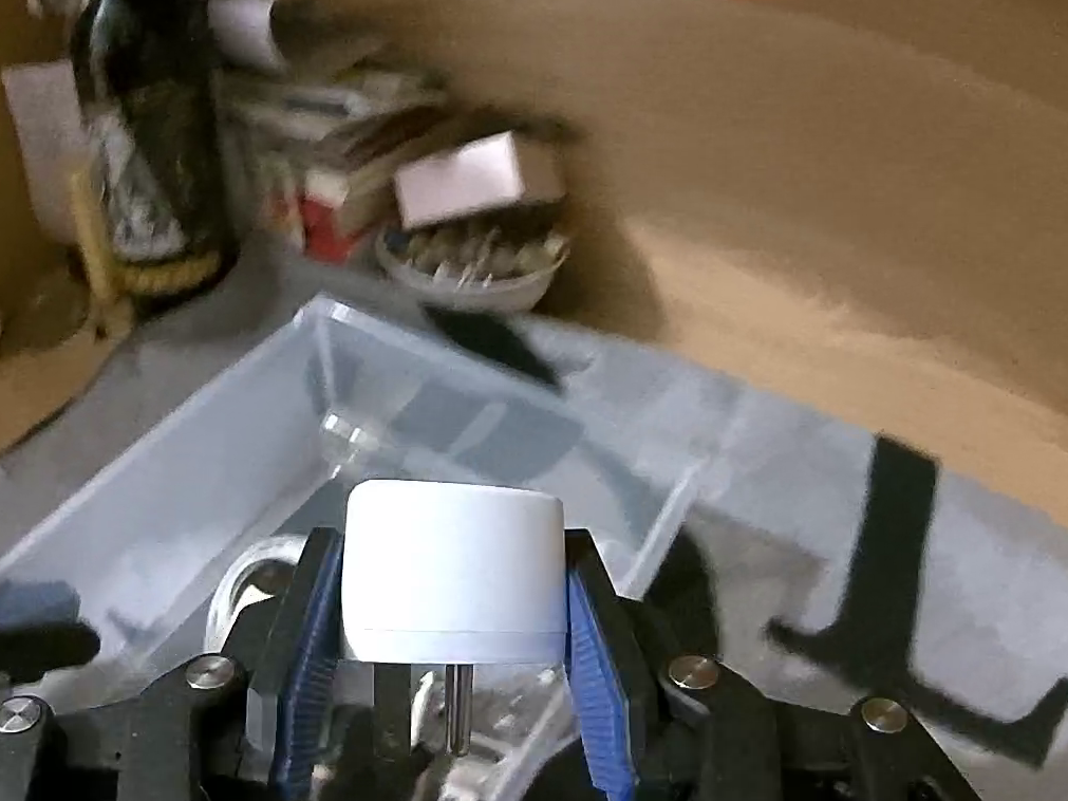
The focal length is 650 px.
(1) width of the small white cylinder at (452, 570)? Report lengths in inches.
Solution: approximately 1.4 in
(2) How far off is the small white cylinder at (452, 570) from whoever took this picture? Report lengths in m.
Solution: approximately 0.100 m
